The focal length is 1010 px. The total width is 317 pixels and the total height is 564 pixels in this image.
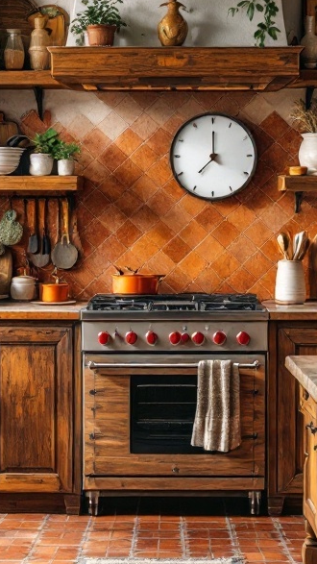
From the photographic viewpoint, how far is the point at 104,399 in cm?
507

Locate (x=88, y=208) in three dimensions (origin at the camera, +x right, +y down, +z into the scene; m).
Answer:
(-0.40, -0.42, 5.79)

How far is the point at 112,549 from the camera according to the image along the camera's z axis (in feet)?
15.1

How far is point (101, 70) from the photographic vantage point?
5.08 metres

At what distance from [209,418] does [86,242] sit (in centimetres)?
136

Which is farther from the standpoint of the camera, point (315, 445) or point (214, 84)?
point (214, 84)

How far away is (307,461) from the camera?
4.05 m

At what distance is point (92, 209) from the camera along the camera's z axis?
579 centimetres

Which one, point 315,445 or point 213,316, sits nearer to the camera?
point 315,445

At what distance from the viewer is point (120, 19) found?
530 centimetres

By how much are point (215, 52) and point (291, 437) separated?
1975 millimetres

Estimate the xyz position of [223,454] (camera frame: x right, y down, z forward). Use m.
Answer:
(0.32, 0.87, 5.08)

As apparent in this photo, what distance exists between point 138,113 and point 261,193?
84 cm

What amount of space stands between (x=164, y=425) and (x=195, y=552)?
0.76m

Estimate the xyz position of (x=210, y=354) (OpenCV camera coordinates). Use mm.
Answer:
(263, 362, 5088)

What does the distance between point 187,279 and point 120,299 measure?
1.69 feet

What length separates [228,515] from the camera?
5.17 meters

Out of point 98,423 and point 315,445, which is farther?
point 98,423

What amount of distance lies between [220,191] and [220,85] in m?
0.68

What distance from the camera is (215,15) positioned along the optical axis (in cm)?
528

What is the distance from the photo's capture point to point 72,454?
5.14 meters
